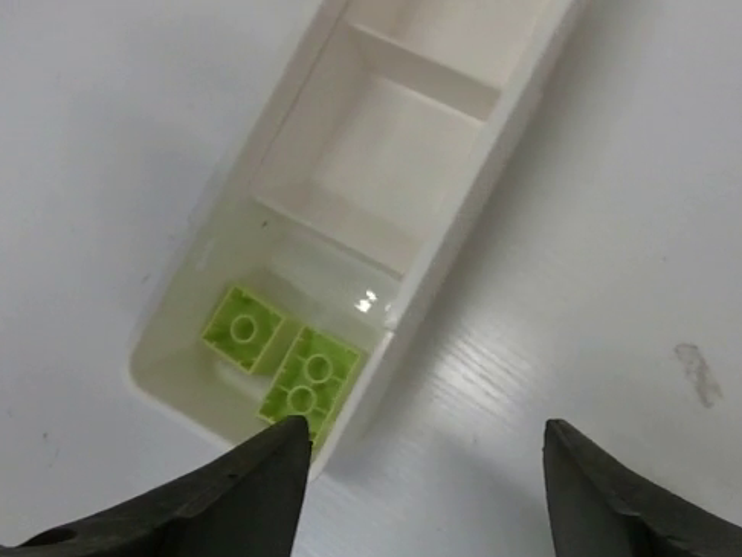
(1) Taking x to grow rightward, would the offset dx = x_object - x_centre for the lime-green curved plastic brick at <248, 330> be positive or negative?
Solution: Negative
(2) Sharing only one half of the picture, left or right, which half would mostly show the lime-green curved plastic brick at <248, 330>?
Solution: Left
